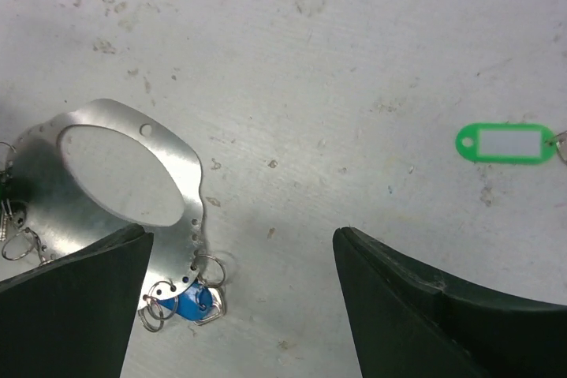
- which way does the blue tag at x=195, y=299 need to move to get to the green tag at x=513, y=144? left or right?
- right
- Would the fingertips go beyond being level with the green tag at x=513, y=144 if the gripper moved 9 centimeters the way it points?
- yes
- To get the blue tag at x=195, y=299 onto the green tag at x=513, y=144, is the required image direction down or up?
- up
